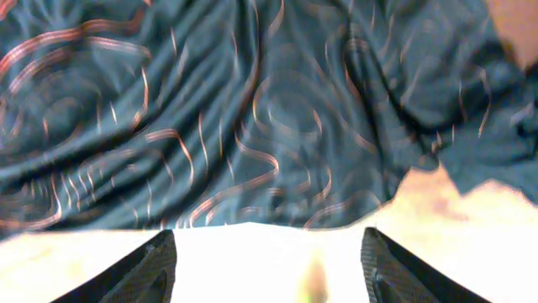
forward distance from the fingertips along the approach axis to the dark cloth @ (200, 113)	148 millimeters
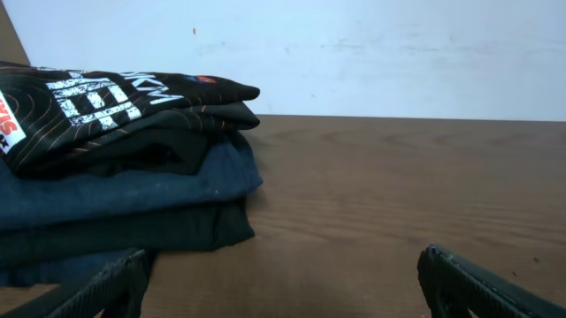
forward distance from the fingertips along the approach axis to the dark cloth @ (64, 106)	169 millimeters
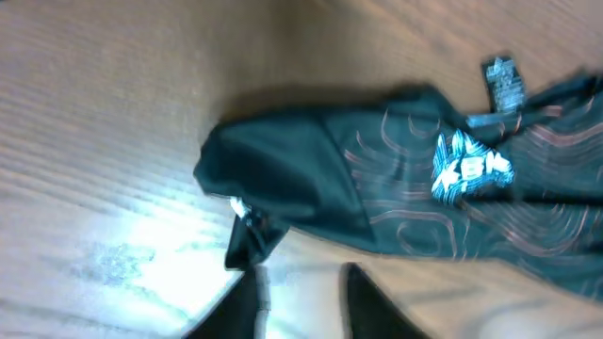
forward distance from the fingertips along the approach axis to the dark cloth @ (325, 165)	132 millimeters
